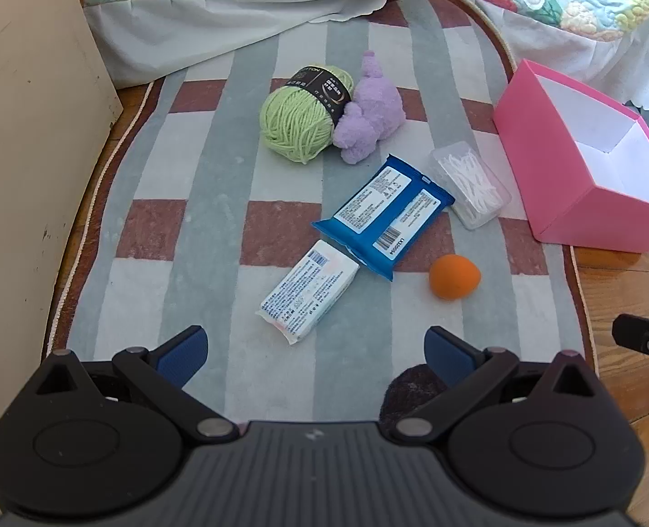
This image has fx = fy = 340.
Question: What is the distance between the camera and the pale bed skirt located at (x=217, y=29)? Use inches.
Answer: 14.8 inches from the camera.

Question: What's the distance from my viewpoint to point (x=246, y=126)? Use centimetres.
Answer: Somewhere near 36.4 centimetres.

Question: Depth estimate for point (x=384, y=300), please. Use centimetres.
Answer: Approximately 29.0 centimetres.

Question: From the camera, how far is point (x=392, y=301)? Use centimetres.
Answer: Maybe 29.1 centimetres.

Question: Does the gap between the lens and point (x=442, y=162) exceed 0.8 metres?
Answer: No.

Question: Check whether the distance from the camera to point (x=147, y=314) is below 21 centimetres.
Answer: No.

